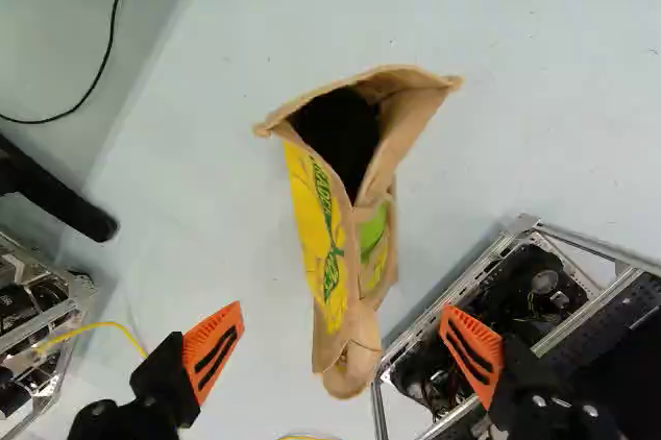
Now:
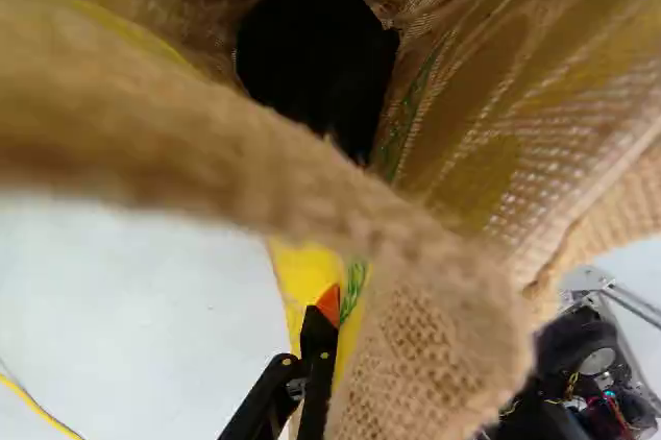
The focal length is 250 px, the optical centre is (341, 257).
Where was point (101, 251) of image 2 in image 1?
[211, 245]
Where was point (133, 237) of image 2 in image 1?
[229, 233]
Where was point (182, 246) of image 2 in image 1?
[257, 236]
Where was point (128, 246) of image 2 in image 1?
[226, 240]
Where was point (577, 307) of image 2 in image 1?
[524, 245]
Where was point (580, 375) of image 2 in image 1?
[534, 294]
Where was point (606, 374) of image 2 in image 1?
[559, 293]
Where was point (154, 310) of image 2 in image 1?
[240, 282]
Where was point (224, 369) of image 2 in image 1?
[284, 326]
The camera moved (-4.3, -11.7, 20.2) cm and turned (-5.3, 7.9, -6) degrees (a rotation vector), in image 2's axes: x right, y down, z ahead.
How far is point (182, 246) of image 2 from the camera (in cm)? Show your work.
In image 1: (257, 236)
Lens distortion: small
With the camera's turn undone = (257, 236) rotated by (5.3, -7.9, 6) degrees = (219, 199)
Parallax in y = 199 − 246 = -47 px
Pixels from centre = 199 − 257 = -58 px
Depth = (focal length × move down − pixels from centre × move ahead) ÷ parallax = (250 × (-11.7) − (-58) × 20.2) ÷ (-47) = (-2925 − (-1171.6)) ÷ (-47) = -1753.4 ÷ (-47) = 37.3 cm
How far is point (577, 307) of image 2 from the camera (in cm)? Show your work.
In image 1: (524, 245)
Lens distortion: small
With the camera's turn undone = (524, 245) rotated by (5.3, -7.9, 6) degrees = (478, 240)
Parallax in x = 478 − 577 = -99 px
Pixels from centre = 478 − 341 = 137 px
Depth = (focal length × move right − pixels from centre × move ahead) ÷ parallax = (250 × (-4.3) − 137 × 20.2) ÷ (-99) = (-1075 − 2767.4) ÷ (-99) = -3842.4 ÷ (-99) = 38.8 cm
